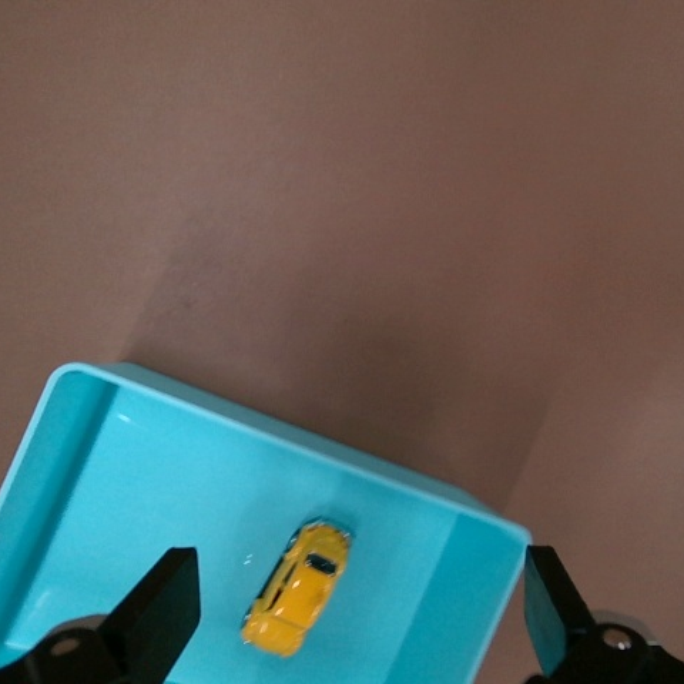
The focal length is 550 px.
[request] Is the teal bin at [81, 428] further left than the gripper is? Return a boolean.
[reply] true
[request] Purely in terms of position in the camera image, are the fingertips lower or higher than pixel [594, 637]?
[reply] higher
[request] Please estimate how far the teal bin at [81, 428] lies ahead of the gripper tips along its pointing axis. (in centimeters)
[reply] 21.3 cm
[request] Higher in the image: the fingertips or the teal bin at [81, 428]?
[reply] the teal bin at [81, 428]
